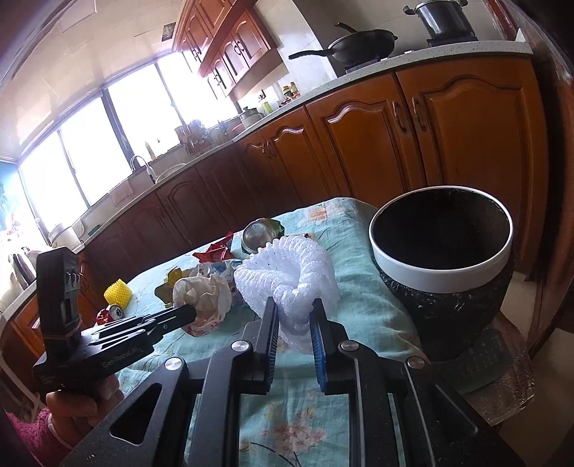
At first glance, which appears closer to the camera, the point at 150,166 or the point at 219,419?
the point at 219,419

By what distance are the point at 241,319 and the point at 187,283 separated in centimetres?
9.1

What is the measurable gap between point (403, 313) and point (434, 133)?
588mm

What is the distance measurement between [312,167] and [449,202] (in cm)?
83.7

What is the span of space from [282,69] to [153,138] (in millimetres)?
1292

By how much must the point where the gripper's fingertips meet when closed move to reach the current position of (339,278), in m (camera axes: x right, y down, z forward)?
(0.054, 0.001, 0.117)

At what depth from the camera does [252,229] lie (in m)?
0.33

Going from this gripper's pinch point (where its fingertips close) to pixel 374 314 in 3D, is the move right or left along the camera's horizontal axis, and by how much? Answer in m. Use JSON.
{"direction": "right", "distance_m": 0.079}

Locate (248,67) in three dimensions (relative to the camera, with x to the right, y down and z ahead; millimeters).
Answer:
(-310, -1288, 1187)

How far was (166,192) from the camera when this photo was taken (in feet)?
4.35

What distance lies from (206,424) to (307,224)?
386 mm

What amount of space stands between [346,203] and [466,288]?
304mm

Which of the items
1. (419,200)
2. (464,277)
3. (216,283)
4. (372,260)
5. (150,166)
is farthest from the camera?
(150,166)

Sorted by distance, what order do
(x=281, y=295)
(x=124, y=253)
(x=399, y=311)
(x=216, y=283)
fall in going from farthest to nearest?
(x=124, y=253) > (x=216, y=283) > (x=399, y=311) > (x=281, y=295)

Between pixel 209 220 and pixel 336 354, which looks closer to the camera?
pixel 336 354

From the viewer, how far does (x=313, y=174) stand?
3.517 ft

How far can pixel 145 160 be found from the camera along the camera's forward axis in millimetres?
1533

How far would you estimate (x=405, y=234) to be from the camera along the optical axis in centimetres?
31.0

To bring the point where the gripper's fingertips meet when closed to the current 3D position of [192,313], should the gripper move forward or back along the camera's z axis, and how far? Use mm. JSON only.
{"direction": "forward", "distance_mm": 76}

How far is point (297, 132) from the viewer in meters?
0.94

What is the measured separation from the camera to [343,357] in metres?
0.07

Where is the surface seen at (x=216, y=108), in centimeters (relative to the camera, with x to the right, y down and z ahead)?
(-74.8, -136.4, 179.4)

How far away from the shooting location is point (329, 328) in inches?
3.43

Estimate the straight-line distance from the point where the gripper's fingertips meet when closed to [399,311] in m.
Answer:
0.13

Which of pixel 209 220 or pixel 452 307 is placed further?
pixel 209 220

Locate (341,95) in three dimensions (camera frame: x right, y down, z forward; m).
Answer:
(0.179, -0.537, 0.643)

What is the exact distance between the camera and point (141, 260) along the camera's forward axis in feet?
4.29
